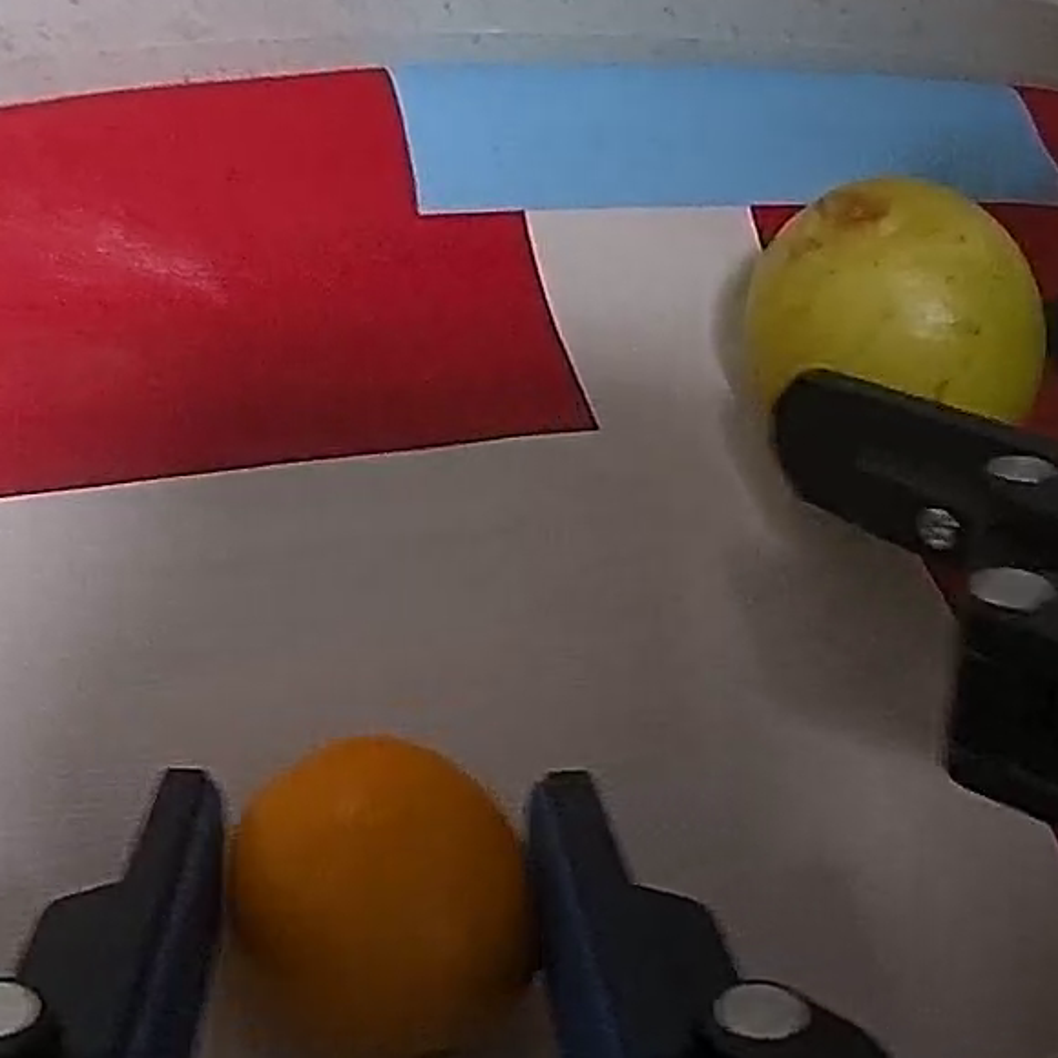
> Give your best guess for how wide the smaller orange at pixel (371, 871) is. (in m)
Around 0.029 meters, I'd say.
> distance from camera to the smaller orange at pixel (371, 871)? (in m)
Depth: 0.102 meters.
